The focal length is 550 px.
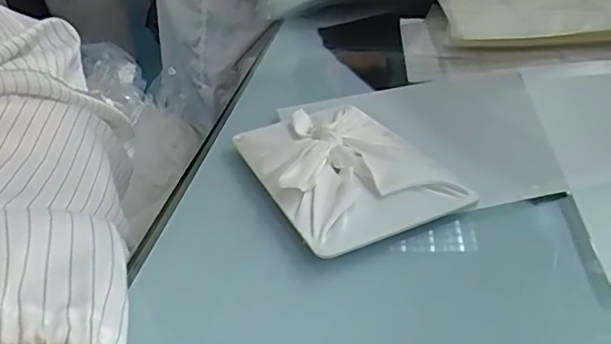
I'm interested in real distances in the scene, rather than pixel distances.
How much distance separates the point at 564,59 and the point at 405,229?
0.634ft

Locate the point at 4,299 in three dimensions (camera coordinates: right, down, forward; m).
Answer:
(-0.065, 0.028, 0.119)

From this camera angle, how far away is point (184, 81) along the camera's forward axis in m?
1.04

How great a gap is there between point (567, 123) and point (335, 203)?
173mm

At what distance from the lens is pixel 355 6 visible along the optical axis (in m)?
0.49

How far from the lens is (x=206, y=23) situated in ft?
3.22

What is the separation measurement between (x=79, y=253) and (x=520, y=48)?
0.963ft

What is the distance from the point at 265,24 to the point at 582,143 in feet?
2.04

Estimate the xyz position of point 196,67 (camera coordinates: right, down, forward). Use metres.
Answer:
(-0.202, -0.193, 1.013)

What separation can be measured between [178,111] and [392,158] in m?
0.62

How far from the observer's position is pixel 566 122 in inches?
12.17

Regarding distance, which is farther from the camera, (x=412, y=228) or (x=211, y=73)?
(x=211, y=73)

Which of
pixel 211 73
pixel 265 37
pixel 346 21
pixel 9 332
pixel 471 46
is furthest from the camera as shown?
pixel 211 73

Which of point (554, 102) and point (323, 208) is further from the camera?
point (554, 102)

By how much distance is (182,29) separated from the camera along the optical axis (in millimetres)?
1007

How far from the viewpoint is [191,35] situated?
1.00m

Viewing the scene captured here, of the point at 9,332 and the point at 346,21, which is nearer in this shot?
the point at 9,332

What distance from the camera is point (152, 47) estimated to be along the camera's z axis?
253.0cm

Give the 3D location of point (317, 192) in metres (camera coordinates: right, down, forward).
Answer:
(0.005, 0.008, 0.221)

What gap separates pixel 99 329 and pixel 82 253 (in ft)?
0.07

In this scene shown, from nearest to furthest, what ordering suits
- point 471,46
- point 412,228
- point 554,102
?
1. point 412,228
2. point 554,102
3. point 471,46

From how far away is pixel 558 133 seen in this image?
1.037 ft

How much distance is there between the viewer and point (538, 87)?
30.5 centimetres
